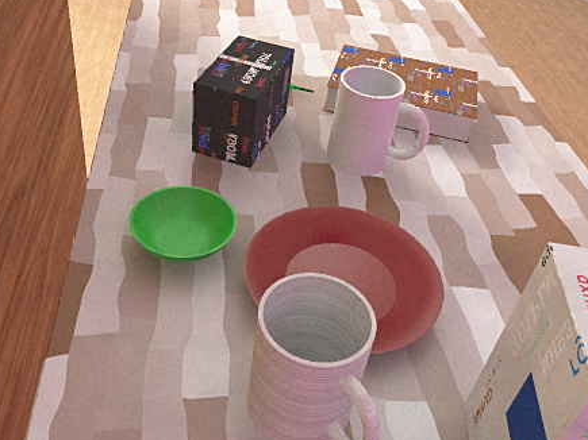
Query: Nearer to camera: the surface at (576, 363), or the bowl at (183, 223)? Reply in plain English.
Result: When the surface at (576, 363) and the bowl at (183, 223) are compared by distance to the camera, the closer is the surface at (576, 363).
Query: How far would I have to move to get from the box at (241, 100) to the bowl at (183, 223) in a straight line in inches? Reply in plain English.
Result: The distance from the box at (241, 100) to the bowl at (183, 223) is 5.3 inches.
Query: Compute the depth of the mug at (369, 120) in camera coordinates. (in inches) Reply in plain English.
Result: The z-distance from the camera to the mug at (369, 120) is 24.6 inches.
